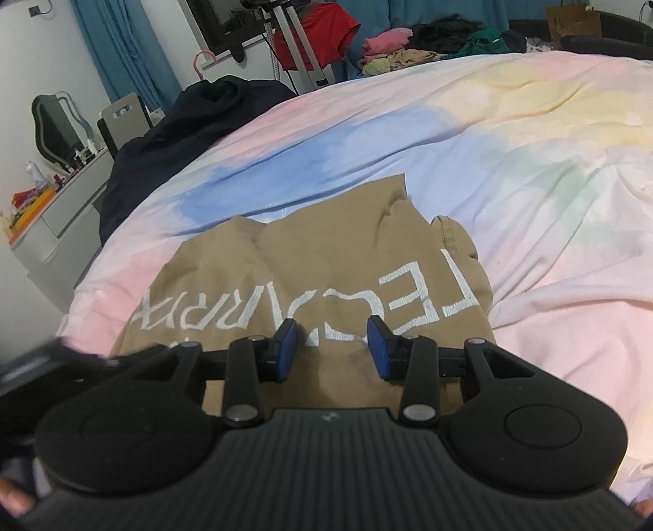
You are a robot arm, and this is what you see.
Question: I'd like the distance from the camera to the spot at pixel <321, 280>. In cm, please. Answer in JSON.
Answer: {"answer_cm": 18.0}

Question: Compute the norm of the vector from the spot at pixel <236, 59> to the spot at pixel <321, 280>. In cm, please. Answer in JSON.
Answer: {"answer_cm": 174.1}

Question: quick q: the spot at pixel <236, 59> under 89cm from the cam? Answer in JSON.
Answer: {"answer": false}

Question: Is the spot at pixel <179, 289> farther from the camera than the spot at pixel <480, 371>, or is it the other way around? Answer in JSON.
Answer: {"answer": "spot at pixel <179, 289>"}

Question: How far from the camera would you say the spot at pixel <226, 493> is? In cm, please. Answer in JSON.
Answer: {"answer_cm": 3.4}

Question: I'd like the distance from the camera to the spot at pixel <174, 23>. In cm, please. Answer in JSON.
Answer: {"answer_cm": 127.0}

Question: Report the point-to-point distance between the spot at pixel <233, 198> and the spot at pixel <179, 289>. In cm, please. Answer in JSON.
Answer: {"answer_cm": 18.6}

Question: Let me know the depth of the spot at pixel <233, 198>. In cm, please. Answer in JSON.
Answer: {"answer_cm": 37.0}

